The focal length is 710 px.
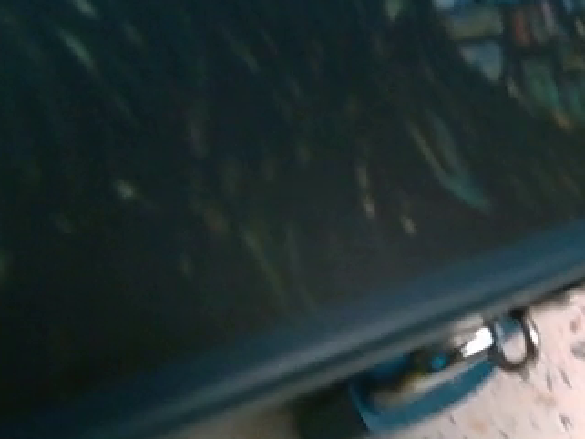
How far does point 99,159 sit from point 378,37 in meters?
0.019

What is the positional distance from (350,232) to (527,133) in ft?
0.052

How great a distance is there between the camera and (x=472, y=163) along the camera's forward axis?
44 millimetres

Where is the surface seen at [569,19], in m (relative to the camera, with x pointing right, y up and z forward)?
(0.021, 0.015, 0.053)

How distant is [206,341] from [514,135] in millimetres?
25

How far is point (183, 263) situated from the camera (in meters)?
0.037

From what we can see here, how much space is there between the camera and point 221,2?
0.043 metres

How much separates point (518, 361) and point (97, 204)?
0.103 m

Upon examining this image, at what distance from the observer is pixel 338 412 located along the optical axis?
95mm

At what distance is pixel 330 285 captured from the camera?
0.126 ft

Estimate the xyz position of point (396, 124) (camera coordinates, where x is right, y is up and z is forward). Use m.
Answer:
(0.006, 0.006, 0.044)

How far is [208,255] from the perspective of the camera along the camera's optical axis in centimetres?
3.7

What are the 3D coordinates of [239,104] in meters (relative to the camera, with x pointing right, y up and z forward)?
(-0.003, 0.006, 0.041)

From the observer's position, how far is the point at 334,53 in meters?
0.044

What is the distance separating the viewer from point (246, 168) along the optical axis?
40mm

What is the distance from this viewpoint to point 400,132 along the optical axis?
0.044 meters
